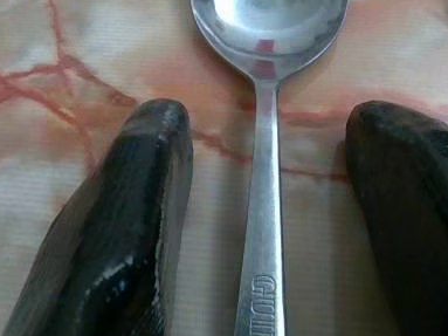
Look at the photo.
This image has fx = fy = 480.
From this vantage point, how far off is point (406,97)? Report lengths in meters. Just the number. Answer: 0.115
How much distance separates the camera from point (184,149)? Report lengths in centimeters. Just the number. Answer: 9.6
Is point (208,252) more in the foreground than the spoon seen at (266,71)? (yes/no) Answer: Yes
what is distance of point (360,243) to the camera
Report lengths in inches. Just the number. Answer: 3.8
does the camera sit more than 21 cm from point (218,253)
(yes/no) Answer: No
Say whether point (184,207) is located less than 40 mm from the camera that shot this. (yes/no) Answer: No
